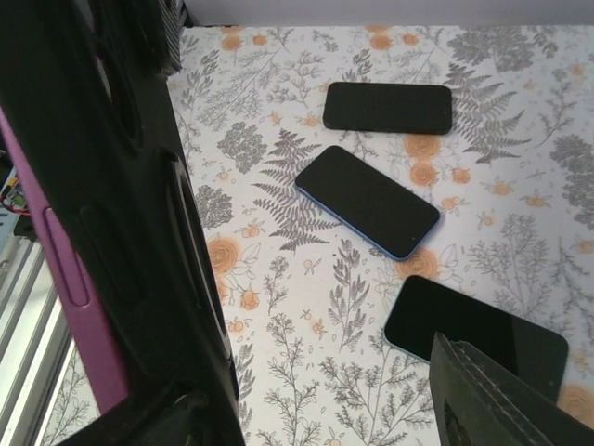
**Which is further off, the spot at (368, 403) or the purple strip at pixel (66, 269)?**
The spot at (368, 403)

**What's the distance to the spot at (530, 159) from the camera position? I need it in millimetres.**
About 415 mm

**need distance the purple strip at pixel (66, 269) to the spot at (266, 299)
I need it in millimetres.**
About 311 mm

